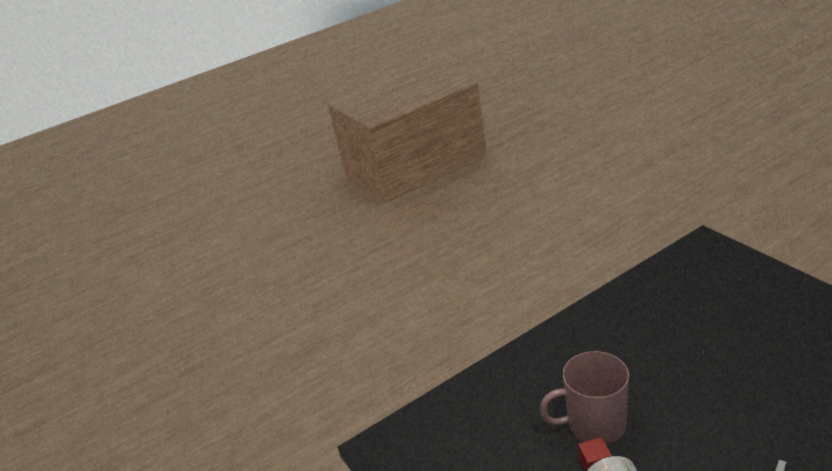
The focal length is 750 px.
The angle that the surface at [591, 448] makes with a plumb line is 90 degrees.
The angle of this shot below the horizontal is 34 degrees.
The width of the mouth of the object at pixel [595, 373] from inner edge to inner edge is 9.1 cm.
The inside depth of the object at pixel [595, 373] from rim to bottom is 9.6 cm.
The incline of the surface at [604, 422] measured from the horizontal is 88 degrees.
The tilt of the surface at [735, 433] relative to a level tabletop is 0 degrees.
